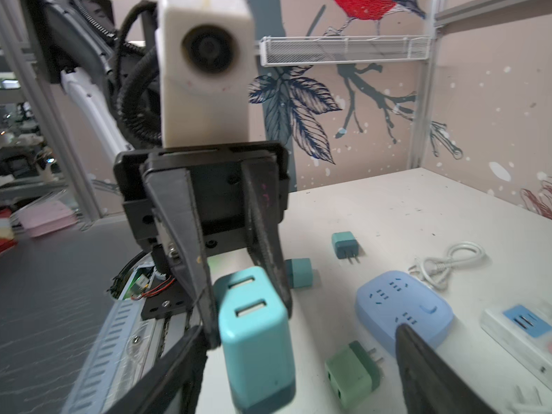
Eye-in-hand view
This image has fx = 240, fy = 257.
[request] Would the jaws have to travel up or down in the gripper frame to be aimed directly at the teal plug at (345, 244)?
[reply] Down.
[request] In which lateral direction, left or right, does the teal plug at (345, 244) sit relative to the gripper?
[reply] Right.
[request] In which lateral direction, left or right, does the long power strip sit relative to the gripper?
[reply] Right.
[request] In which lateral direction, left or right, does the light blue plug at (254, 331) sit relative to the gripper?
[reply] Left.
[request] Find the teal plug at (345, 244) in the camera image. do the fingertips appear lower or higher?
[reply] Lower.
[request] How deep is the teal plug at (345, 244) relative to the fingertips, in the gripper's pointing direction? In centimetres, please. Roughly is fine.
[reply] Approximately 29cm.
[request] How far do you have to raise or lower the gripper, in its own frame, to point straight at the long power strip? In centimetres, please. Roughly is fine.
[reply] Down by 15cm.
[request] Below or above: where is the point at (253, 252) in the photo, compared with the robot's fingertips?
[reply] Above.
